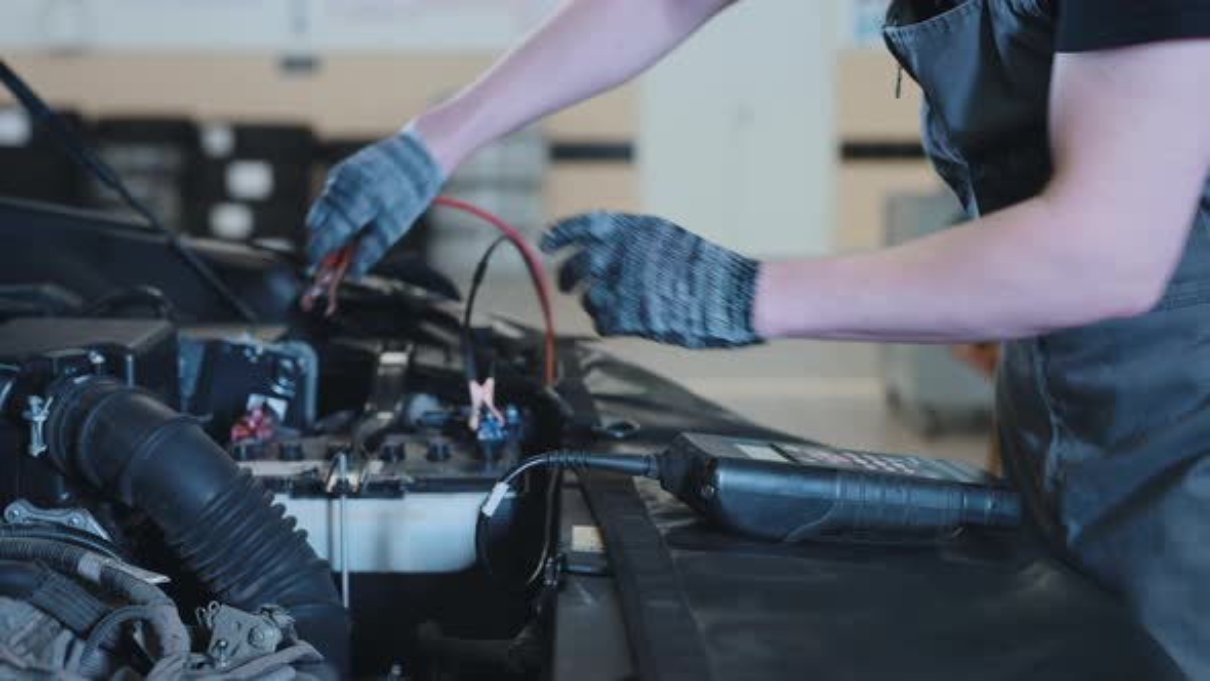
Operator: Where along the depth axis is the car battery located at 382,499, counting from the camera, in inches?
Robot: Looks like 49.8 inches.
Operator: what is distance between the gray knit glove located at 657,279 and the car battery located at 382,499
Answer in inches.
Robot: They're about 10.1 inches apart.
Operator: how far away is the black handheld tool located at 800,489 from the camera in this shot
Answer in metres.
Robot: About 1.191 metres from the camera.
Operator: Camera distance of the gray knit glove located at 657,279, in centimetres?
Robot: I'd say 116.8 centimetres.
